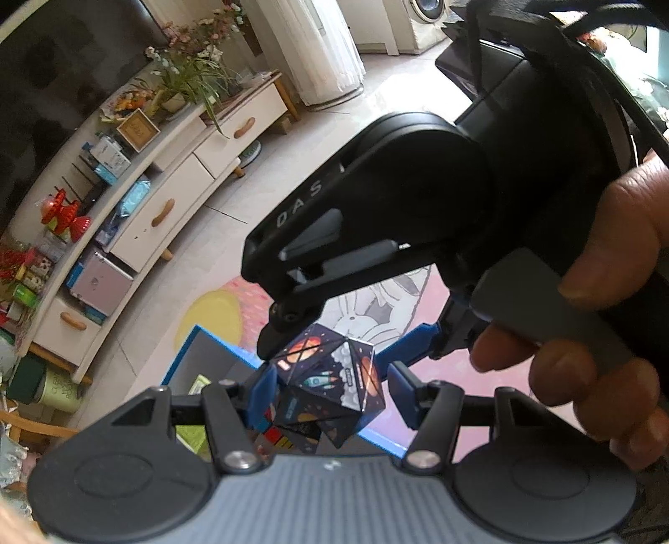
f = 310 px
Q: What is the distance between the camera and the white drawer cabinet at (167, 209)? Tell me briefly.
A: 1.18 m, roughly.
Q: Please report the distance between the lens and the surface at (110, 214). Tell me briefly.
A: Around 1.04 m.
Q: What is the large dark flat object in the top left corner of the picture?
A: A television
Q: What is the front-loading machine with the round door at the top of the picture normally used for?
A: Washing clothes
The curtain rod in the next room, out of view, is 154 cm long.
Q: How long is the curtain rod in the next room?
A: The curtain rod is 154 cm long.
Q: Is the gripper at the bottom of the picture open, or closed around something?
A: Closed around an object
